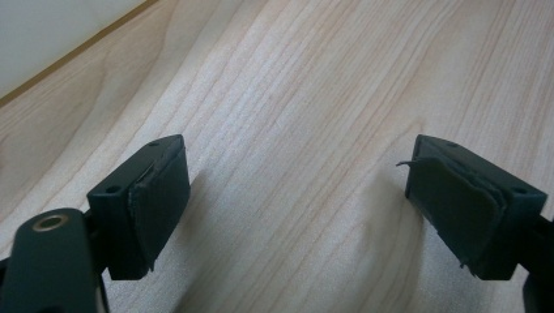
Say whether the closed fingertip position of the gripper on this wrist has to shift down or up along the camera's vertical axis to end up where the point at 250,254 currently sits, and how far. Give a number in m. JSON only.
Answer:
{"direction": "down", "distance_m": 0.030}

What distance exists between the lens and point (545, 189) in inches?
4.02

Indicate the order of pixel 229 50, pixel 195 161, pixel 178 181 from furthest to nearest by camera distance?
pixel 229 50, pixel 195 161, pixel 178 181

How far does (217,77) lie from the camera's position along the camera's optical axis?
0.123 metres

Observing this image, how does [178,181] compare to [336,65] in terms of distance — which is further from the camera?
[336,65]

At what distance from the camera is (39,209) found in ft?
0.325

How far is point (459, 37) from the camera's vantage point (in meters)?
0.134

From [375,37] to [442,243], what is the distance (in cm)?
9.5

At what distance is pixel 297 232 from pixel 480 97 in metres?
0.097

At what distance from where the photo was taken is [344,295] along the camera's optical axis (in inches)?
3.46

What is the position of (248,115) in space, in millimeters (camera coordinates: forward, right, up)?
(115, -11, 17)

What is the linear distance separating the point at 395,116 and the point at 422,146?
0.101 feet

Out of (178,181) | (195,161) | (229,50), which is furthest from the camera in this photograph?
(229,50)

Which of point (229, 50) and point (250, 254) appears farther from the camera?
point (229, 50)

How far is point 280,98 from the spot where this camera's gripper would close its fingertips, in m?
0.029

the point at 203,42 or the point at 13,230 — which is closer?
the point at 13,230

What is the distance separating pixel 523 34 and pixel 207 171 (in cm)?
16.0

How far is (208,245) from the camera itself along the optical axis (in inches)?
3.71

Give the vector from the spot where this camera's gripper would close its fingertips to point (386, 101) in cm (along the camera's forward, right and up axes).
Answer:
(0.7, 3.6, 2.5)

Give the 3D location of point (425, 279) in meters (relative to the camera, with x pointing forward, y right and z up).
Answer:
(0.090, 0.047, -0.039)

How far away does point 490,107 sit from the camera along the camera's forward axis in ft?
0.384

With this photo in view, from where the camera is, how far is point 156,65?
4.97 inches

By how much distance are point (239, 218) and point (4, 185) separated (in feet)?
0.286

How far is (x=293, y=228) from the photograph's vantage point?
0.316 ft

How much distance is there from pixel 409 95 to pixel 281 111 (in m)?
0.055

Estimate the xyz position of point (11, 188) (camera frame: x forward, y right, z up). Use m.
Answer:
(0.102, -0.096, -0.012)

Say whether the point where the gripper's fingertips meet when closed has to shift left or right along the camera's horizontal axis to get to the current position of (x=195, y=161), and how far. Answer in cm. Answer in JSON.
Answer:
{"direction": "left", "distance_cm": 4.1}
